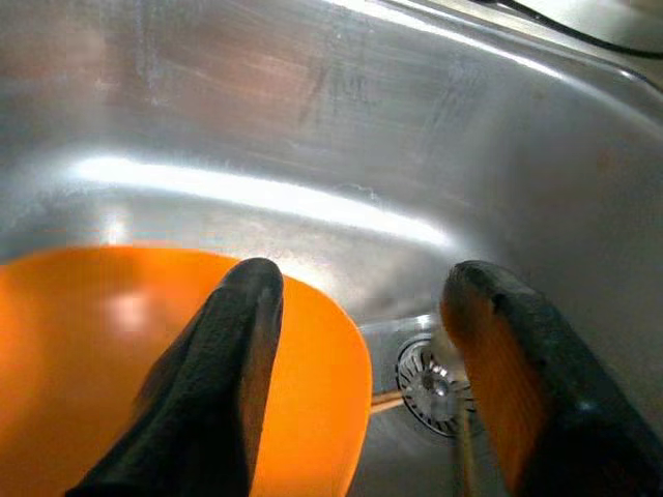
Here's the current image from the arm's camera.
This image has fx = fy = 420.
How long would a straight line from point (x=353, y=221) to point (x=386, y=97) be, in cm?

11.4 cm

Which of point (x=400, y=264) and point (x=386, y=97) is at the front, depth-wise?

point (x=386, y=97)

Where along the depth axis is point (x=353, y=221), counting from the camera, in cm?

38.6 cm

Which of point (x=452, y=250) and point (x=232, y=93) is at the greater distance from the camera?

point (x=452, y=250)

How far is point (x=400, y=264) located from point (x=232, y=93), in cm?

20.2 cm

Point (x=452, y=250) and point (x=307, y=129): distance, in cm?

17.7 cm

